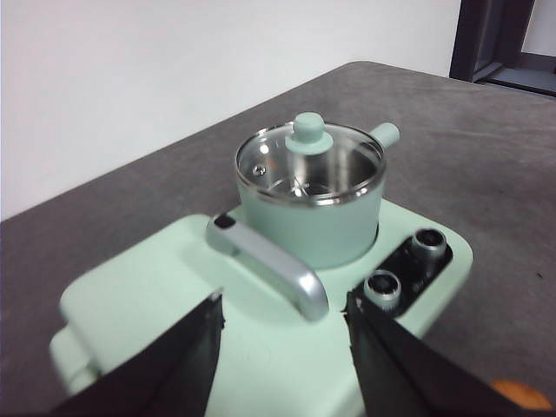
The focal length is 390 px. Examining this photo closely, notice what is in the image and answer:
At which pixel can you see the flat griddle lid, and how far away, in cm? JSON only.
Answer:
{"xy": [175, 304], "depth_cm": 34.1}

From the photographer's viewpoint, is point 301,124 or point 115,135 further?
point 115,135

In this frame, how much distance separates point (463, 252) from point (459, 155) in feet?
1.00

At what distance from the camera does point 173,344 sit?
3.49 inches

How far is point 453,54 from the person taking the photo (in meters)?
1.51

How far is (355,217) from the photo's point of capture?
376 mm

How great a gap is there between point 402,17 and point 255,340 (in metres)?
1.15

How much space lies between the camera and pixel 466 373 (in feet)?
0.25

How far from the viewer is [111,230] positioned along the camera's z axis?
0.56 metres

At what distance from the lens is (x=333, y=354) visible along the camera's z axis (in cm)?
29.3

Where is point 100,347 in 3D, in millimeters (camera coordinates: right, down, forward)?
(-146, 110, 315)

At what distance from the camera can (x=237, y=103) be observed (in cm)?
84.7

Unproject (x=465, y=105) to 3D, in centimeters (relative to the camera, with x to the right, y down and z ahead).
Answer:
(37.0, -21.2, 81.3)

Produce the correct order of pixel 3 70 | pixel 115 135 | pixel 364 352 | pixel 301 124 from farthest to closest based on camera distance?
pixel 115 135
pixel 3 70
pixel 301 124
pixel 364 352

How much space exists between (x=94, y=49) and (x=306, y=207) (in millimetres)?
462

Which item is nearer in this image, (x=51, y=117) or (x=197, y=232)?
(x=197, y=232)

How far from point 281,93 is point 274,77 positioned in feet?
0.15

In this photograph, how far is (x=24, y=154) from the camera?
59.1 centimetres
